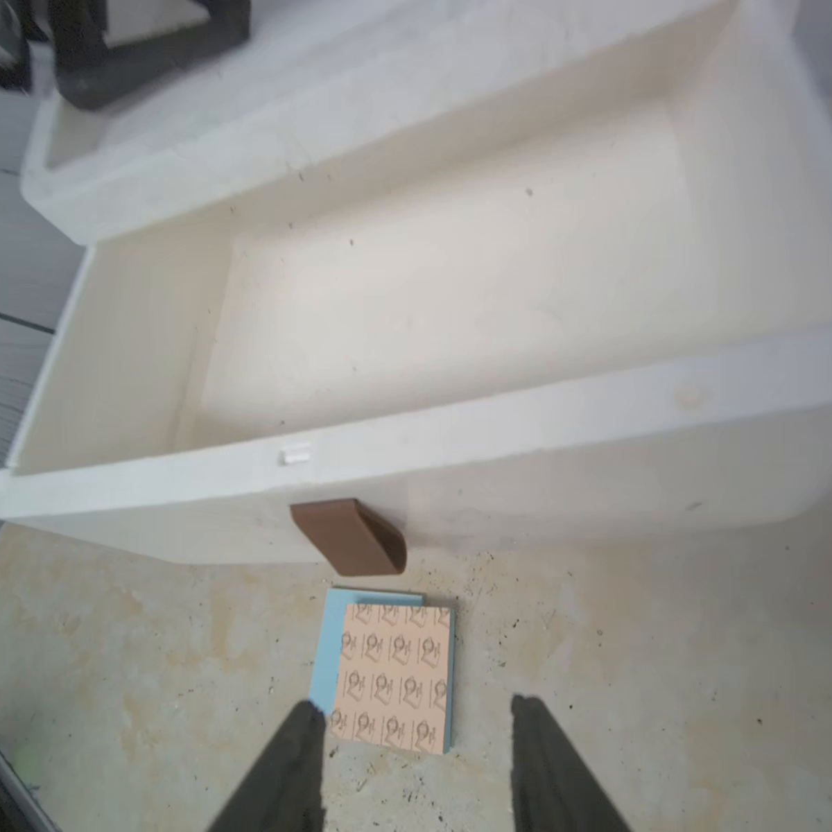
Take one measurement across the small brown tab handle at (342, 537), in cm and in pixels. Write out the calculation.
Physical size ~ 2.8 cm
Edges: (309, 540), (402, 534)
Size in pixels = sqrt((402 - 309)**2 + (540 - 534)**2) = 93 px
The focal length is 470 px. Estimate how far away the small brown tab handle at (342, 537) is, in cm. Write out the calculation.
Depth = focal length * physical size / size in pixels = 470 * 2.8 / 93 = 14.2 cm
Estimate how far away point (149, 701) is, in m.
0.366
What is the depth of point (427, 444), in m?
0.108
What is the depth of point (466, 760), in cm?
27.0
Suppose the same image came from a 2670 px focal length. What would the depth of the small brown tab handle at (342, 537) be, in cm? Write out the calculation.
Depth = focal length * physical size / size in pixels = 2670 * 2.8 / 93 = 80.4 cm
